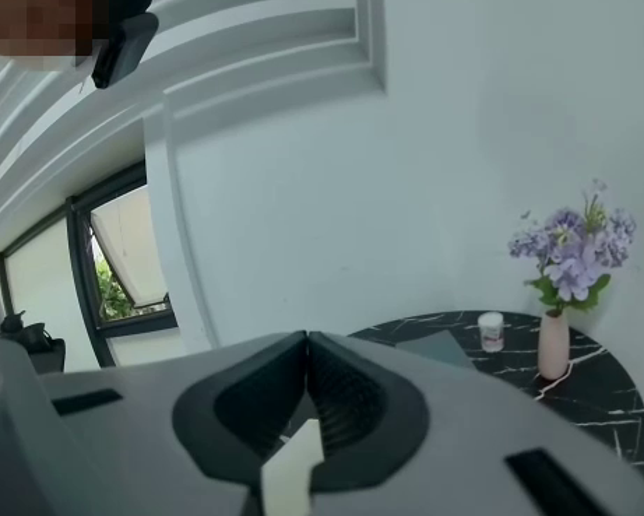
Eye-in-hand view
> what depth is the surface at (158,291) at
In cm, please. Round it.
121 centimeters
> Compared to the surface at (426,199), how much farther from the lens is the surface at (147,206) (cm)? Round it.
27 centimeters
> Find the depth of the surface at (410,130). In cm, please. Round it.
71 centimeters
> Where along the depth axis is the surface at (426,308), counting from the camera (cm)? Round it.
80 centimeters
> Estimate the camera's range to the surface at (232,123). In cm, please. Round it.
69 centimeters
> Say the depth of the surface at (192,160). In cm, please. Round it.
69 centimeters
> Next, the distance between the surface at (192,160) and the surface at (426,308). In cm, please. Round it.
110 centimeters
